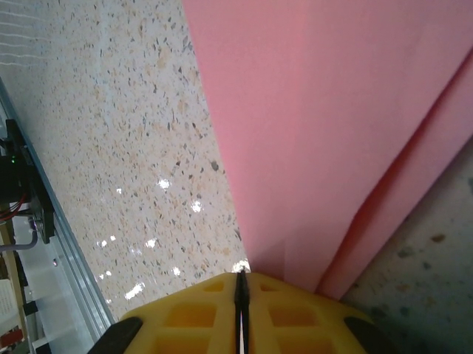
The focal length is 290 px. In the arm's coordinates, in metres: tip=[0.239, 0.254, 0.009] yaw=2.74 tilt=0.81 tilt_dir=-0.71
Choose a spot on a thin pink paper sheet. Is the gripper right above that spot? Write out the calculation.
Thin pink paper sheet: at (321, 88)
Going straight down, the gripper lands at: (246, 284)
Offset right in the picture ~ 0.023 m
Offset up in the picture ~ 0.060 m
Picture right, in the arm's axes = (cos(yaw), sin(yaw)) = (cos(2.74), sin(2.74)) = (-0.920, 0.391)
Picture up, in the arm's axes = (-sin(yaw), cos(yaw)) = (-0.391, -0.920)
Move = offset right * picture right + offset up * picture up = 0.023 * (-0.920, 0.391) + 0.060 * (-0.391, -0.920) = (-0.045, -0.046) m
Goal = tip + move = (0.239, 0.254) + (-0.045, -0.046) = (0.194, 0.208) m
Length of the move = sqrt((-0.045)**2 + (-0.046)**2) = 0.064 m
Lined up (within 0.02 m)? 0.064 >= 0.02, so no
